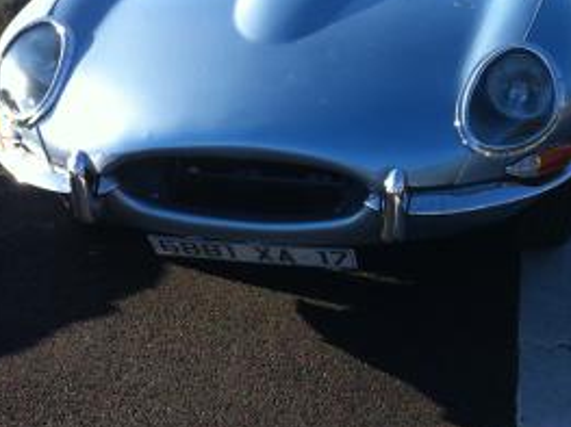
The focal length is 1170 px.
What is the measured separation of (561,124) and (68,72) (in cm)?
147

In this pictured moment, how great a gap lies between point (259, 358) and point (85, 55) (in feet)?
3.50

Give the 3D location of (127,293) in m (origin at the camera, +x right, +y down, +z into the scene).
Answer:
(-0.49, 0.25, 3.75)

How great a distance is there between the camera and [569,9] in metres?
3.60

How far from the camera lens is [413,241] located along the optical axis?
3203 millimetres

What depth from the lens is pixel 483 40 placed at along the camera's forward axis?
341cm

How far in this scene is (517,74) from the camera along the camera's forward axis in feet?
10.9

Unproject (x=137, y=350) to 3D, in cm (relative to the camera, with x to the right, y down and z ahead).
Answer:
(-41, 38, 342)

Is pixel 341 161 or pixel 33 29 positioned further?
pixel 33 29

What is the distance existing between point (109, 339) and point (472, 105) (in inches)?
48.9

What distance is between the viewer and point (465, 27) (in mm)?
3486

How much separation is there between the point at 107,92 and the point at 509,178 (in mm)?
1180

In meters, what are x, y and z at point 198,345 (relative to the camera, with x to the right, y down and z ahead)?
(-0.24, 0.37, 3.43)

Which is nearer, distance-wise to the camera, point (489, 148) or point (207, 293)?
point (489, 148)

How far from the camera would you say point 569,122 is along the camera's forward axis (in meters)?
3.29

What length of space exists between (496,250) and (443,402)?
2.59 feet

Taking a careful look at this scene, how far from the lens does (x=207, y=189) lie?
10.8ft

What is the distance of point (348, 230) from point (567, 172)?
0.71 m

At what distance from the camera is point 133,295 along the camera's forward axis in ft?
12.2

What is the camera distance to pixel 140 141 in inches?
128
